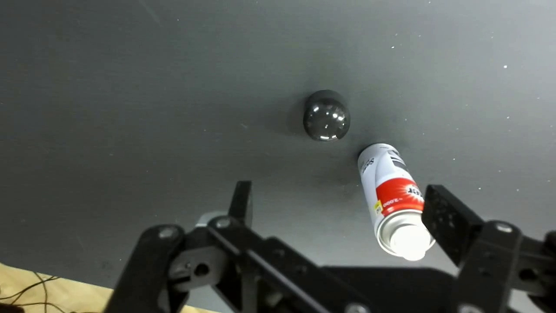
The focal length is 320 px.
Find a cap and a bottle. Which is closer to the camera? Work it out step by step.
Cap: pixel (326, 117), depth ≈ 34.1 cm
Bottle: pixel (391, 187), depth ≈ 30.2 cm
Depths: 30.2 < 34.1
Closer to the camera: bottle
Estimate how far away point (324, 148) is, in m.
0.404
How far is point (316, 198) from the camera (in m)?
0.438
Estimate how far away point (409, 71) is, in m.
0.353
